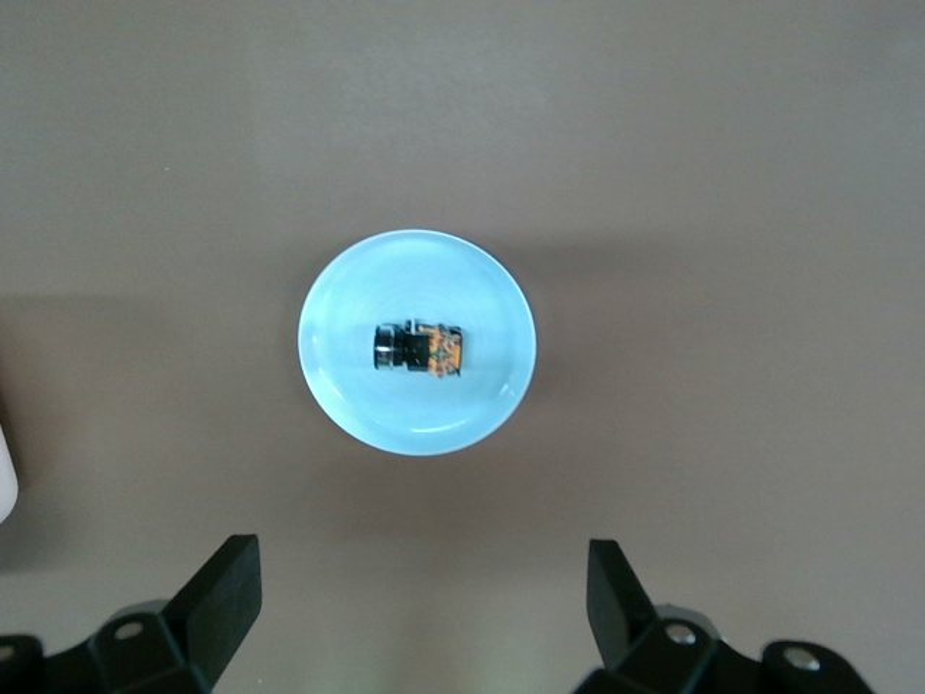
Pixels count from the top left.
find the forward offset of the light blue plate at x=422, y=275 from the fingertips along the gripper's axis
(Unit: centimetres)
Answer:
Close to 28.3 centimetres.
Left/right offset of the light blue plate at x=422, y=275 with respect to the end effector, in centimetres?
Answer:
Looks like 2.0 centimetres left.
